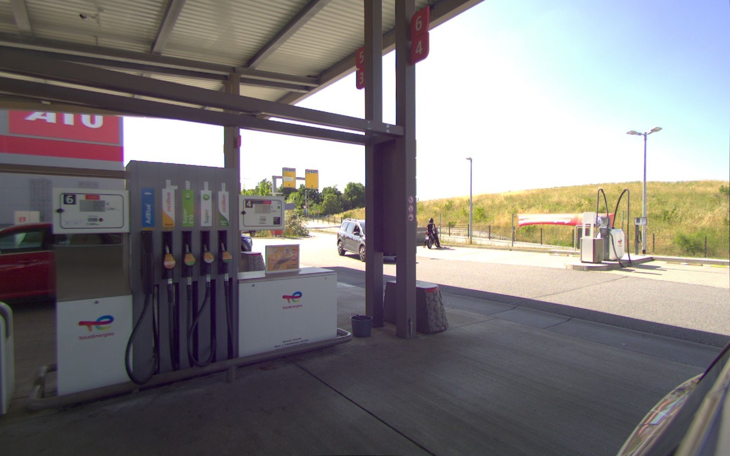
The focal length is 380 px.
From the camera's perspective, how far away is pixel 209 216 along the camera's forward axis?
3702 millimetres

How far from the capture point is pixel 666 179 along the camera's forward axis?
52724mm

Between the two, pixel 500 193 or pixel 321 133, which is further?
pixel 500 193

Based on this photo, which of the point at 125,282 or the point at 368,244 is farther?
the point at 368,244

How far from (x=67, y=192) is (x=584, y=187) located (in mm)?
63178

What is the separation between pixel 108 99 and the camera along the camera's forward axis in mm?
3613

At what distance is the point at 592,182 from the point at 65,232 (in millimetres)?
69935

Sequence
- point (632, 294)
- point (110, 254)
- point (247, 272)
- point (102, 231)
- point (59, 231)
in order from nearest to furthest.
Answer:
point (59, 231)
point (102, 231)
point (110, 254)
point (247, 272)
point (632, 294)

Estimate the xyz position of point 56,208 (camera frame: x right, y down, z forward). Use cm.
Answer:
(-242, -12, 301)

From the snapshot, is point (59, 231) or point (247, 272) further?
point (247, 272)

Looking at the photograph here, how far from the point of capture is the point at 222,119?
4252mm

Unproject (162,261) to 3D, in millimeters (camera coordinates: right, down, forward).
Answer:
(-1792, 327, 3431)

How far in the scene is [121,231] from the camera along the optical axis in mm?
3255

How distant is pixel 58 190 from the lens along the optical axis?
9.81ft

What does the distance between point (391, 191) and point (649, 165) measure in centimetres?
1538

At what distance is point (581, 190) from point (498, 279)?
162 ft

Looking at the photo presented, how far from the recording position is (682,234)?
28663mm

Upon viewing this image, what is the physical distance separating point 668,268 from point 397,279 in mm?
9038

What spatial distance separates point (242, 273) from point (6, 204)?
2695 centimetres

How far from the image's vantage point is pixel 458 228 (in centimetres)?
4393

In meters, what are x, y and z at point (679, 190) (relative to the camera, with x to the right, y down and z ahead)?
(37.62, -3.81, 44.52)

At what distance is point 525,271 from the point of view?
456 inches

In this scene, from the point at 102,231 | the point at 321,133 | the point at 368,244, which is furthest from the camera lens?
the point at 368,244
